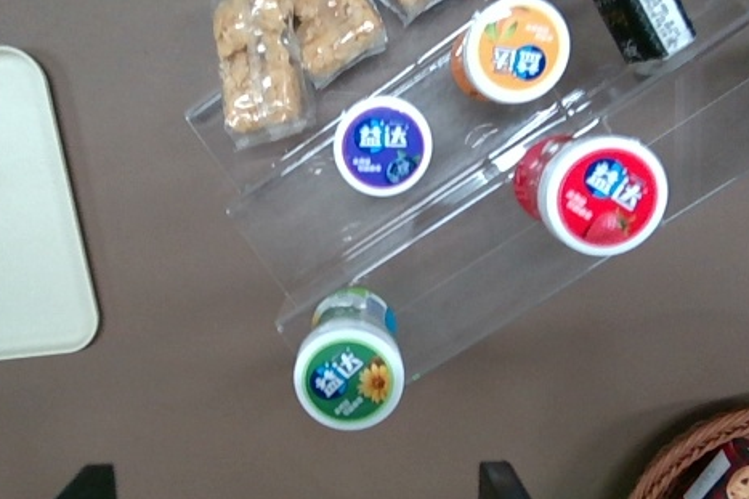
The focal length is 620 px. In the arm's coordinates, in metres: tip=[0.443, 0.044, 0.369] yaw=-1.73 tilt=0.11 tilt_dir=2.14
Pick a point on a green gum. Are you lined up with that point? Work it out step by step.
Green gum: at (347, 373)
Spot straight below the gripper: (360, 263)
Gap right in the image ≈ -0.002 m
Gap up in the image ≈ -0.034 m
Image right, in the arm's axes = (cos(yaw), sin(yaw)) = (cos(-1.73), sin(-1.73)) = (-0.159, -0.987)
Image up, in the arm's axes = (-sin(yaw), cos(yaw)) = (0.987, -0.159)
Move = gap right × image right + gap up × image up = -0.002 × (-0.159, -0.987) + (-0.034) × (0.987, -0.159) = (-0.033, 0.007) m
New position = tip + move = (0.443, 0.044) + (-0.033, 0.007) = (0.410, 0.051) m
Distance to move = √((-0.033)² + 0.007²) = 0.034 m
Lined up (within 0.02 m)? 0.034 ≥ 0.02, so no
